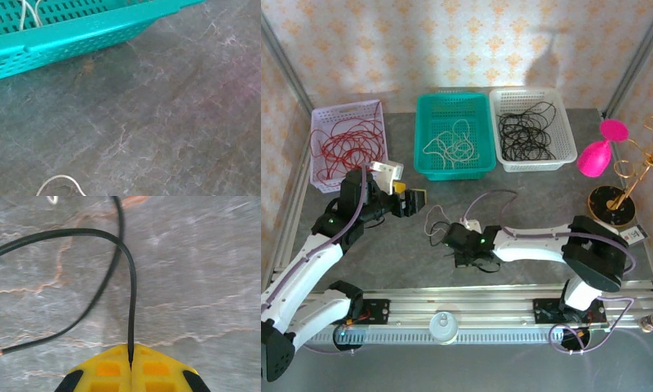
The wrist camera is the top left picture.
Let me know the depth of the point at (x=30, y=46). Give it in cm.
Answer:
Somewhere near 23.2cm.
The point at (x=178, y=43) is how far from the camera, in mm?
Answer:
Around 433mm.
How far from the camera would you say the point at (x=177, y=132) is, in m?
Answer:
The depth is 0.370m.
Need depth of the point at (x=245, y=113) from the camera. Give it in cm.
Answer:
The depth is 41.8cm.
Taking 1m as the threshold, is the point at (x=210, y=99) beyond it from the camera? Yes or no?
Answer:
No.
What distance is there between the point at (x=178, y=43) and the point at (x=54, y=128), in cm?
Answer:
18.8cm or so.
